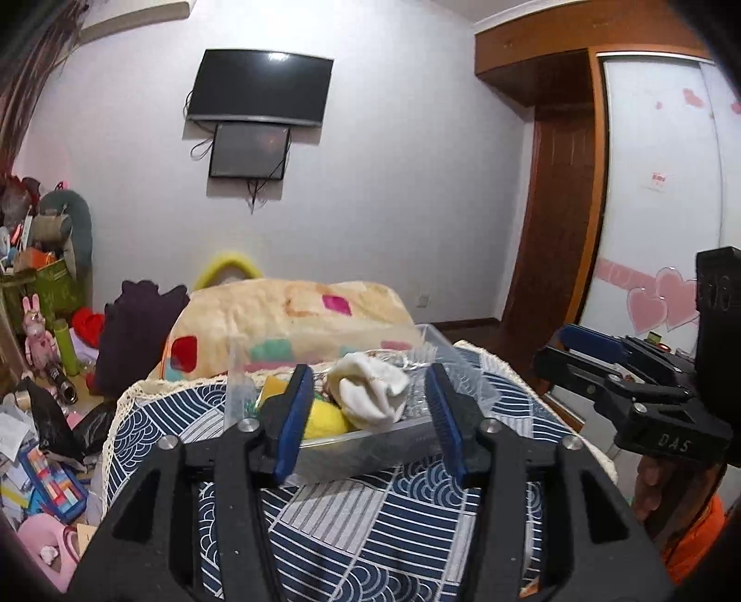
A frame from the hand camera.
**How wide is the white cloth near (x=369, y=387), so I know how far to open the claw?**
7.6 cm

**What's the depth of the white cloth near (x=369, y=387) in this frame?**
21.7 cm

